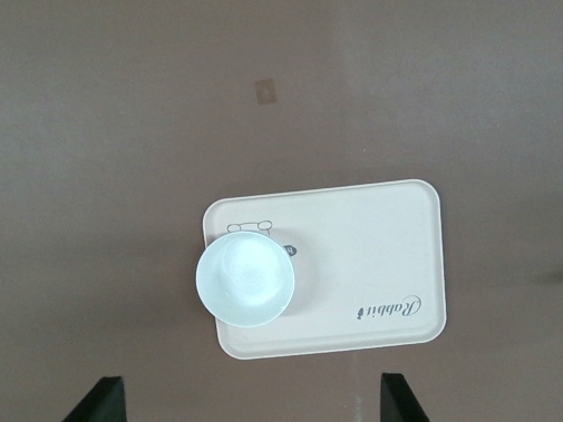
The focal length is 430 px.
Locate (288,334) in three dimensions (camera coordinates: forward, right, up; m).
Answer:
(0.582, 0.009, -0.168)

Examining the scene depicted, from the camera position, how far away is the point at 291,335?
58.2cm

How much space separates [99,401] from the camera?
130 mm

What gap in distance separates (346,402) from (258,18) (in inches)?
20.55

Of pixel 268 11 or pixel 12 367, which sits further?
pixel 12 367

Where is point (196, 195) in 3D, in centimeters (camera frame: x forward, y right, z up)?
(56.5, -11.1, 2.0)

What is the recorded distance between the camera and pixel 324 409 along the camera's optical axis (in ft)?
1.952

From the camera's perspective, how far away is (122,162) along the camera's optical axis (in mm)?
562

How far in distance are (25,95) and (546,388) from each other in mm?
799

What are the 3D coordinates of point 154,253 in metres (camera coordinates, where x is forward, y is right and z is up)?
(0.575, -0.170, -0.057)

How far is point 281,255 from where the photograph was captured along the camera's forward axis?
1.723 feet

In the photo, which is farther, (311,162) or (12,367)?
(12,367)

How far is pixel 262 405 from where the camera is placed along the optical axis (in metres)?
0.597

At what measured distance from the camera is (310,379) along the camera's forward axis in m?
0.590

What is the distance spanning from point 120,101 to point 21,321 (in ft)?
1.091

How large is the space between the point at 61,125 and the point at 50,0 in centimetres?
15.3

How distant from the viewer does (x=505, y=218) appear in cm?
56.0

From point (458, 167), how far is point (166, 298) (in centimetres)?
42.2

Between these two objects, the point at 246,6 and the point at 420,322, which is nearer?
the point at 246,6

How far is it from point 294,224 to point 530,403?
41.2 centimetres

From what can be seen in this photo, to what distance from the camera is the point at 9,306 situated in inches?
23.16
